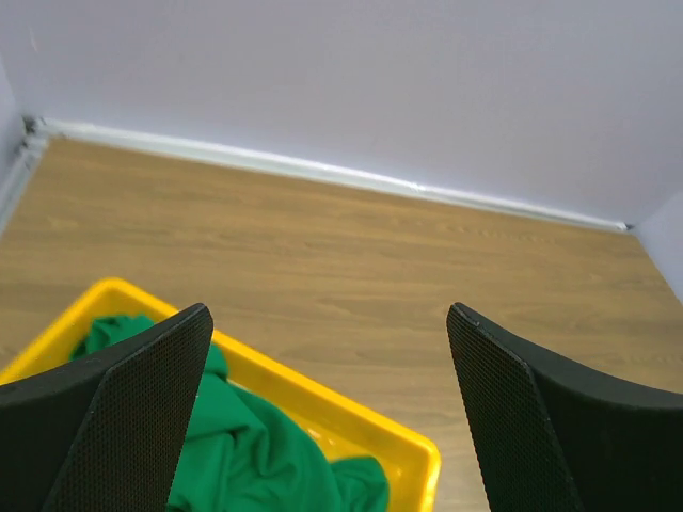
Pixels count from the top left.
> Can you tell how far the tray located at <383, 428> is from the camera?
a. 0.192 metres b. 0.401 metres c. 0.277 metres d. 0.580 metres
b
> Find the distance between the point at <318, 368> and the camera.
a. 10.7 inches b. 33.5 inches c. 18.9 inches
c
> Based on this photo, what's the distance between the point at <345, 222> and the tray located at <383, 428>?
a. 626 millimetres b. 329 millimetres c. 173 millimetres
b
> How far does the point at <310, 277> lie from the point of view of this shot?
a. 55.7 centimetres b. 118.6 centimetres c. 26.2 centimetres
a
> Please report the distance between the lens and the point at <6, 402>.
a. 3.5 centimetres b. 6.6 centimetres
b
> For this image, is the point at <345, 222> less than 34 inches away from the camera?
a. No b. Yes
b
